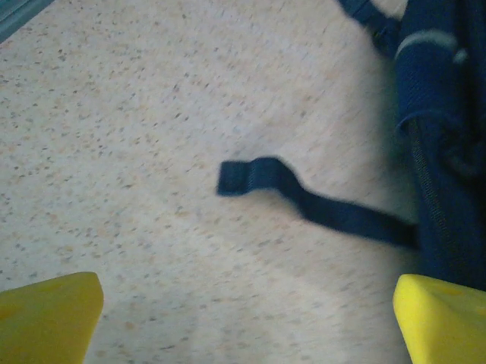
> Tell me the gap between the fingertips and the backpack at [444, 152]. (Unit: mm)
approximately 170 mm
